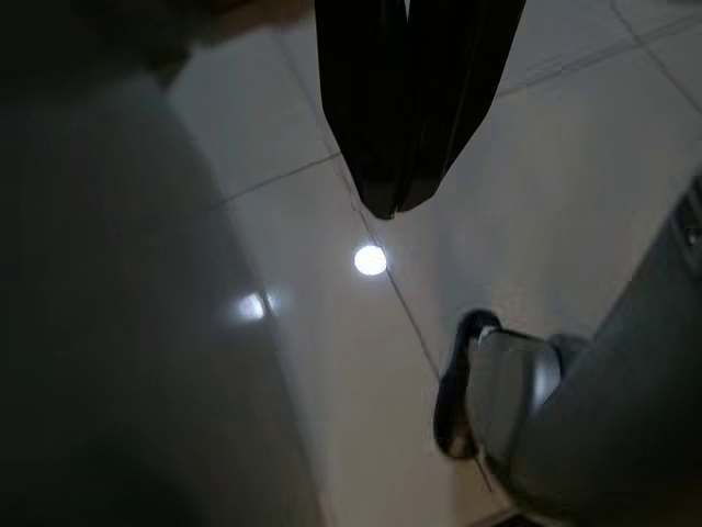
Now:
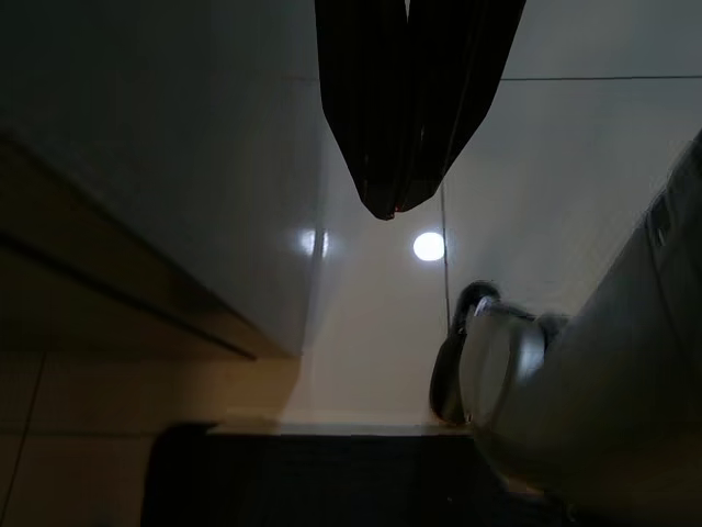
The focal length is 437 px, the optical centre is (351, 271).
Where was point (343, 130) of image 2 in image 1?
on the gripper
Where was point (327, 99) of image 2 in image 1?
on the gripper
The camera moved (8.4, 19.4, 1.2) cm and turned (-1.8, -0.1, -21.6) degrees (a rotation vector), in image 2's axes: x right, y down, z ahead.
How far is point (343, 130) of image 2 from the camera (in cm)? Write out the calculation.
Same point in image 1: it moves with the camera, so can't triangulate
Estimated depth ≈ 8.1 cm
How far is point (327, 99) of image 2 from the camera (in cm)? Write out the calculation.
Same point in image 1: it moves with the camera, so can't triangulate
Estimated depth ≈ 7.7 cm
